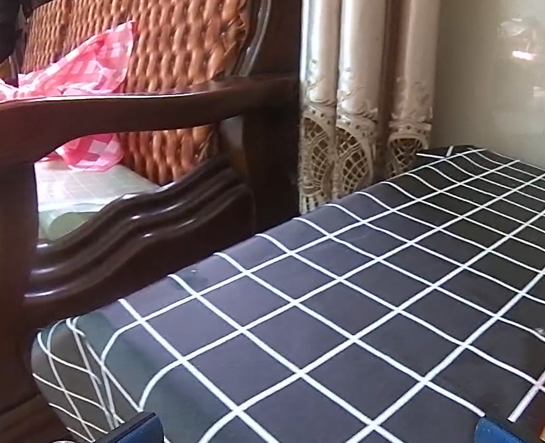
Estimate depth: pixel (254, 316). (in mm) Just the number.
Answer:
263
how far is pixel (10, 4) from pixel (244, 320) in real life
(in mm) Just the number.
Answer:
2024
Estimate the camera's range to the tabletop located at (353, 321). (in mm) Just the number.
Answer:
258
Length of the straight line joining pixel (4, 85) and the tabletop located at (353, 321), in mm? Just the number.
Answer:
1126
Does pixel (4, 85) sit beyond the 1600 millimetres mark from the camera? (yes/no)
Answer:
no
Is the distance from the camera to pixel (179, 254) smaller than the distance from the camera to pixel (10, 4)? (yes/no)
Answer:
yes
I'd like the distance from the camera to pixel (244, 320). (in mm) Just the number.
Answer:
260
Distance from camera to pixel (238, 221): does it exceed 300 millimetres? (yes/no)
Answer:
yes
